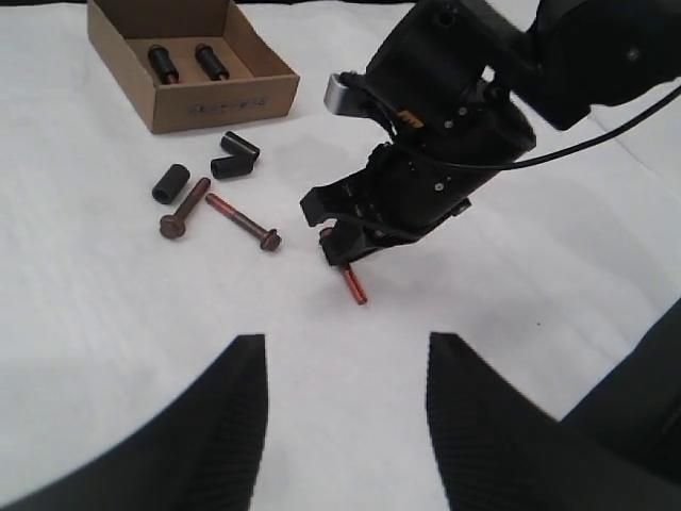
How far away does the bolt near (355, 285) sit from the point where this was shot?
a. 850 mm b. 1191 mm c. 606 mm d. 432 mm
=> d
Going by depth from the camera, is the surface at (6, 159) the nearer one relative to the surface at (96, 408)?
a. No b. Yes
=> a
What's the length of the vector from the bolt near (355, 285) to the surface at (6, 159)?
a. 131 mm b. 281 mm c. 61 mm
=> b
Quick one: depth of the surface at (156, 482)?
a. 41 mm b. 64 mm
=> b
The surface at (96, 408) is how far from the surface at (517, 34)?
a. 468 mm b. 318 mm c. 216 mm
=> b
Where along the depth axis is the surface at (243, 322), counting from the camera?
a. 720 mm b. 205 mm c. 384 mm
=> c
